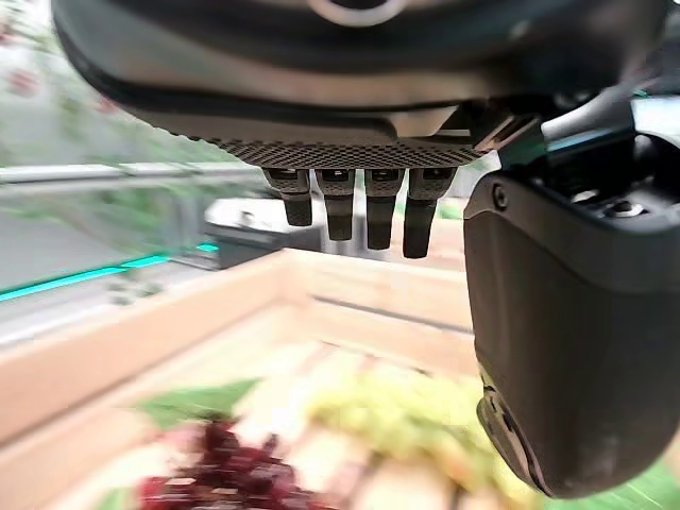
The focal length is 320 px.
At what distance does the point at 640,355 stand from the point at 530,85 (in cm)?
5.3

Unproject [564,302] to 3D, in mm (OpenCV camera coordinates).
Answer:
(41, 7, 63)

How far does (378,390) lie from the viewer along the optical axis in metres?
0.31

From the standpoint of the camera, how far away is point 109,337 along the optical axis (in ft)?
0.94

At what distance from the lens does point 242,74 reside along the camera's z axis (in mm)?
52

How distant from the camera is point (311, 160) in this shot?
0.09 meters

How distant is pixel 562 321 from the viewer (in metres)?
0.07

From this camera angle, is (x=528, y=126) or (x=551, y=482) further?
(x=551, y=482)

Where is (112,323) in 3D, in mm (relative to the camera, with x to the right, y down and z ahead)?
(-217, 51, 288)

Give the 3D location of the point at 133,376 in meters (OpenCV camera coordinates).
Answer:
(-0.209, 0.103, 0.303)

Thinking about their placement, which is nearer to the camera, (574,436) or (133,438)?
(574,436)

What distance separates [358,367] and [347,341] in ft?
0.21

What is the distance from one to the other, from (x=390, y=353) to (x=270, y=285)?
186 mm

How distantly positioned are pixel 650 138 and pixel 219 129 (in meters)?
0.08

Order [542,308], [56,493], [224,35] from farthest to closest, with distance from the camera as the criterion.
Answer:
[56,493] > [542,308] > [224,35]

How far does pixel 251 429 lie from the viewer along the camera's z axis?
291 mm

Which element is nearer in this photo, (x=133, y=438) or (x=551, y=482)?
(x=551, y=482)

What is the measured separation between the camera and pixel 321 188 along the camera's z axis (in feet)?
0.51

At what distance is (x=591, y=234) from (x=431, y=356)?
0.36 m

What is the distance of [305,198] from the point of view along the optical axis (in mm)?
159

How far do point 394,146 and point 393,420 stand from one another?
259 mm

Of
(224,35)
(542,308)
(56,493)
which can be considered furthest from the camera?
(56,493)

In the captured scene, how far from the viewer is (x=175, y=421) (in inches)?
9.46
